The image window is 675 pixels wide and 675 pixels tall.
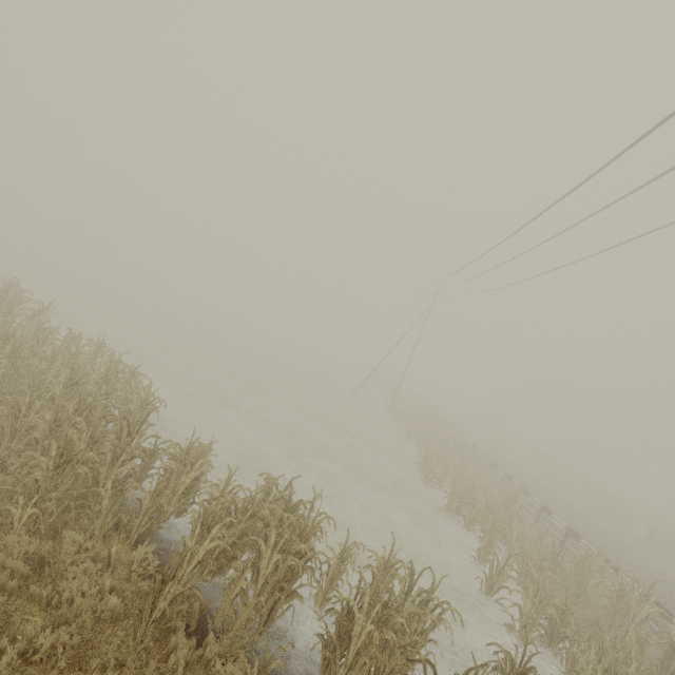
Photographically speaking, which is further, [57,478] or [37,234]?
[37,234]

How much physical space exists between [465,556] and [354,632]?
8.96 meters

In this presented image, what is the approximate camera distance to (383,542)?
10617mm

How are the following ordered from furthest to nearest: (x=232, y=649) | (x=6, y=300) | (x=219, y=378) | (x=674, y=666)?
(x=219, y=378), (x=6, y=300), (x=674, y=666), (x=232, y=649)

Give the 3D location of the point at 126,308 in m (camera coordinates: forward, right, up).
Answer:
(29.45, -18.45, 2.53)

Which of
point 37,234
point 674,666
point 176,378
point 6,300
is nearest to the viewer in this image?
point 674,666

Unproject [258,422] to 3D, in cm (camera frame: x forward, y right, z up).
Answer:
(1652, -385, -415)

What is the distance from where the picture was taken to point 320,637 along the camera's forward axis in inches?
208

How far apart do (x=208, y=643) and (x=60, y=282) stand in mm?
33321

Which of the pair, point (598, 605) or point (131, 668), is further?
point (598, 605)

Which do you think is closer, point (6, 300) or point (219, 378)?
point (6, 300)

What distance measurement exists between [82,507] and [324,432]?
13828 mm

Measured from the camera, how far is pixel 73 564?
487 cm

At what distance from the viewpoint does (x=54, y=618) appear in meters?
4.12

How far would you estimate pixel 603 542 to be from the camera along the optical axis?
1706cm

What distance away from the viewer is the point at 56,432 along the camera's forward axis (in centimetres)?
618

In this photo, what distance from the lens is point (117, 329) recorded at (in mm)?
21594

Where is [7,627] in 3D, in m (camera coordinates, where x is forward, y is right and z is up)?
(4.09, -4.00, -3.51)

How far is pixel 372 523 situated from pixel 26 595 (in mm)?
9317

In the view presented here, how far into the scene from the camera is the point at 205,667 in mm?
4539

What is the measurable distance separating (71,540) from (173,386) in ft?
39.4

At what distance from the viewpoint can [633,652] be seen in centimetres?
749
